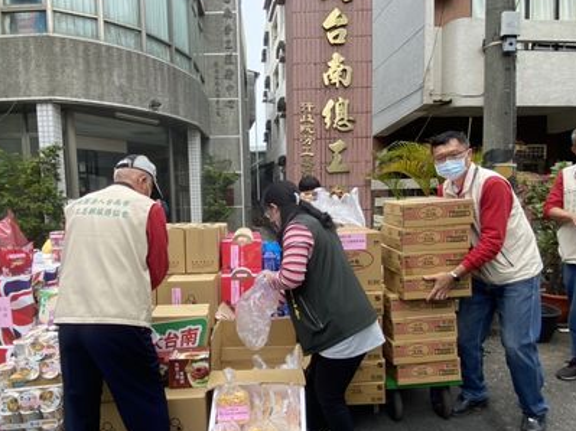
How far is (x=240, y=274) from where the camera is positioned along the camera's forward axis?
383cm

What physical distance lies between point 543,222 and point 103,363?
15.8 ft

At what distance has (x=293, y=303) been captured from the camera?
2.33m

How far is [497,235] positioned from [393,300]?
740 mm

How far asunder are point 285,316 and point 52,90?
22.5ft

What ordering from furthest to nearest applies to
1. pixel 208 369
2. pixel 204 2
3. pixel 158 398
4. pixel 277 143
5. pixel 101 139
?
pixel 277 143, pixel 204 2, pixel 101 139, pixel 208 369, pixel 158 398

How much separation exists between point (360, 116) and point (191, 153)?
19.8 ft

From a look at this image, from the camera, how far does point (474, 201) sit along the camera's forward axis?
9.41 feet

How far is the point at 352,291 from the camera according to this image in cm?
229

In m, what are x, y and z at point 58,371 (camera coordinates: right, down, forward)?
(-1.47, 1.00, 2.60)

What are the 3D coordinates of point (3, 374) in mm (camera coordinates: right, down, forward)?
(-1809, 1010, 2558)

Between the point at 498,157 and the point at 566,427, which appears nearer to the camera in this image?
the point at 566,427

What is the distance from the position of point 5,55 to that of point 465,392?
8.73 m

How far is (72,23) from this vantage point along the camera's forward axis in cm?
803

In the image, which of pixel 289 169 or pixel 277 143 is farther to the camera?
pixel 277 143

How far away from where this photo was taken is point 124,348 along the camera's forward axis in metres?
2.02

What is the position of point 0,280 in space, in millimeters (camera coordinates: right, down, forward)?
(-2147, 486, 3031)

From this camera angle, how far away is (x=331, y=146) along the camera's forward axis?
24.6 feet

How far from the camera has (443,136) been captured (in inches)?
117

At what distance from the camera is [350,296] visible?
2269 mm

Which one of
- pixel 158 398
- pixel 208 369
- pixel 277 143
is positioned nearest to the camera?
pixel 158 398

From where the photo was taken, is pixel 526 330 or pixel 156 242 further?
pixel 526 330

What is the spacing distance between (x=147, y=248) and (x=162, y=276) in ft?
0.66
